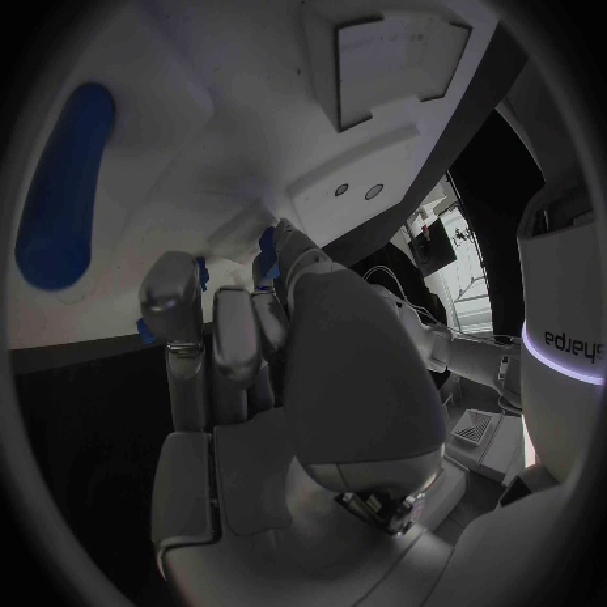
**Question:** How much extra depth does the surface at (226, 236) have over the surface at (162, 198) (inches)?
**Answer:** About 2.0 inches.

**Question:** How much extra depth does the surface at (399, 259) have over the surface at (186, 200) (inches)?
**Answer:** About 49.9 inches.

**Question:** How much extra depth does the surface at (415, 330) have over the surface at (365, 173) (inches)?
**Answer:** About 11.8 inches.

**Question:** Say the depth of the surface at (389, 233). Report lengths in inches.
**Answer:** 17.7 inches.

